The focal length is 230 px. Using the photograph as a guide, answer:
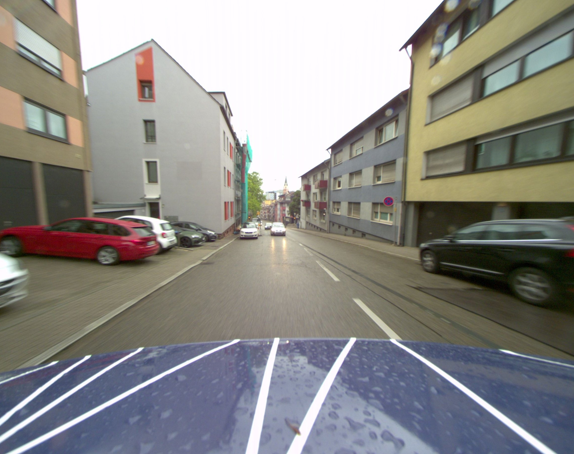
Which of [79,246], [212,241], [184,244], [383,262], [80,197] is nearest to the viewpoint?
[79,246]

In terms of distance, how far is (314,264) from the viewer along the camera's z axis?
28.1ft

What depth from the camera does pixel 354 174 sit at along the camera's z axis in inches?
849

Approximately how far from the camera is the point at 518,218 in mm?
8221

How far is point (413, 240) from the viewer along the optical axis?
13.4m

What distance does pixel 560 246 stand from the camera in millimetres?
4153

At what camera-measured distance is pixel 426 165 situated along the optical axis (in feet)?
39.7

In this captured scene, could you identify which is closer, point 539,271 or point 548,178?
point 539,271

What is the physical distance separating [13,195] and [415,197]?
17.5m

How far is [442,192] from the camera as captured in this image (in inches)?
425

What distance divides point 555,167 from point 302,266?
7.89 metres

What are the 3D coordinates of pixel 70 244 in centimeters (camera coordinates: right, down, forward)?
(-678, 54, 677)

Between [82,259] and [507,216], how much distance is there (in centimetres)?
1428

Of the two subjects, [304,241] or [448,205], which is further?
[304,241]

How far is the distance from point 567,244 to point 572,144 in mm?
5276

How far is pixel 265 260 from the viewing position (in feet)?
32.3

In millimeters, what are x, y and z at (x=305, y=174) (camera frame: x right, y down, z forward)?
(3484, -10201, 44352)

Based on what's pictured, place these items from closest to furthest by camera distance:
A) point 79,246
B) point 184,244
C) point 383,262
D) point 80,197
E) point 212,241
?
point 79,246 < point 383,262 < point 80,197 < point 184,244 < point 212,241

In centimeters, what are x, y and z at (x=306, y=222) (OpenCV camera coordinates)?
(374, -92, 4395)

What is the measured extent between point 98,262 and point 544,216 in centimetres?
1411

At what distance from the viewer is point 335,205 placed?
2721 centimetres

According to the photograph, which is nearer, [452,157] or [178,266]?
[178,266]

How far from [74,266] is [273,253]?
7.68 m
